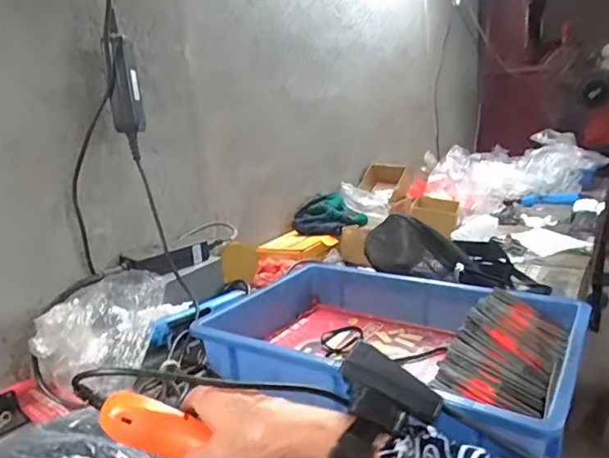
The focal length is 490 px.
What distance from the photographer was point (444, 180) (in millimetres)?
1502

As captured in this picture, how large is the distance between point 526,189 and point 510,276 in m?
0.79

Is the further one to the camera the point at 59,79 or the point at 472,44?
the point at 472,44

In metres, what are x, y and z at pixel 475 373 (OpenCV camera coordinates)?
(0.178, 0.150, 0.502)

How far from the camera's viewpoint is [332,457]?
0.31 metres

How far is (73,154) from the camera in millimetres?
685

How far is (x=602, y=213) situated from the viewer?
55.24 inches

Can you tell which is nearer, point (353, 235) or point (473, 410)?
point (473, 410)

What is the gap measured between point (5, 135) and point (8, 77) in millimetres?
76

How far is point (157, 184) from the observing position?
2.757ft

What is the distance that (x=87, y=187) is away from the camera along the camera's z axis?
73.4 cm

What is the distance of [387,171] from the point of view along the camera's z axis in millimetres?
1441

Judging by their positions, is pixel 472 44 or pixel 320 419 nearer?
pixel 320 419

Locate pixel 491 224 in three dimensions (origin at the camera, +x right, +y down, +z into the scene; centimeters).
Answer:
(38.3, -0.9, 98.7)

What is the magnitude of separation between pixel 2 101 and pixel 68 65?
94 mm

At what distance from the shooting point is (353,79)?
4.551 ft

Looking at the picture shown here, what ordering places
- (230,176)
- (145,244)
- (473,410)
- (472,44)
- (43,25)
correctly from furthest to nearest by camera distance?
(472,44) → (230,176) → (145,244) → (43,25) → (473,410)

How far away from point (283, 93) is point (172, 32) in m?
0.37

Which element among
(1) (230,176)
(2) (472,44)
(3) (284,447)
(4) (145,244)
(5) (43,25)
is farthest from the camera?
(2) (472,44)

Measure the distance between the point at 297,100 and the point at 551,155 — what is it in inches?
37.09

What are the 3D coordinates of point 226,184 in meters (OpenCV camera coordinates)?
(-0.159, -0.091, 1.006)

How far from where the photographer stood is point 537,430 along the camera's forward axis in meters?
0.40

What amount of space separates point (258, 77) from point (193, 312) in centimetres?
58.8
